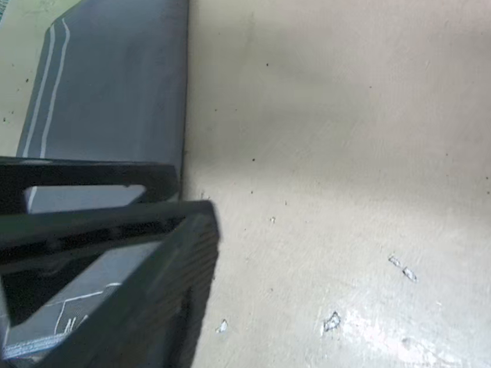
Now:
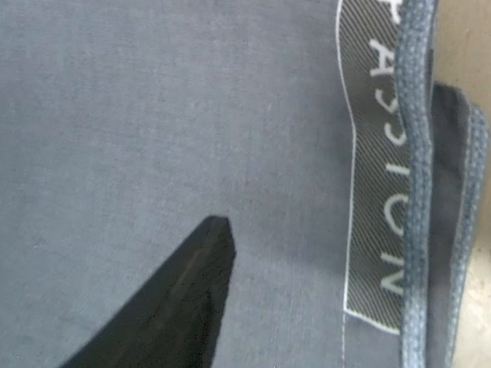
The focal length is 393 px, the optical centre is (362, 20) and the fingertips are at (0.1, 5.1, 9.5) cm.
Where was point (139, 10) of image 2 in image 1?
[268, 11]
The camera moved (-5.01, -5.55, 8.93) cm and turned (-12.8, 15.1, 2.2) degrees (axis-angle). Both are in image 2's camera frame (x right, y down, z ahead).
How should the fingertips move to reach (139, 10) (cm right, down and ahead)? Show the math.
In image 1: (268, 11)
Lens distortion: small
Corrected for the turn = (268, 11) rotated by (12.8, -15.1, -2.2) degrees = (140, -79)
Disparity in y = -79 - 10 = -89 px
Pixels from centre = -79 - 20 = -99 px
Depth = (focal length · move down - pixels from centre · move ahead) / disparity = (393 · (-5.55) - (-99) · 8.93) / (-89) = (-2181.15 - (-884.07)) / (-89) = -1297.08 / (-89) = 14.6 cm
Right of the camera = (x - centre x) · depth / focal length = (139 - 362) · 14.6 / 393 = -8.3 cm
Down from the camera = (y - centre y) · depth / focal length = (10 - 20) · 14.6 / 393 = -0.4 cm
Offset = (right, down, depth) - fingertips = (-8.3, -0.4, 14.6) - (0.1, 5.1, 9.5) = (-8.4, -5.5, 5.1) cm
Between the fingers? no
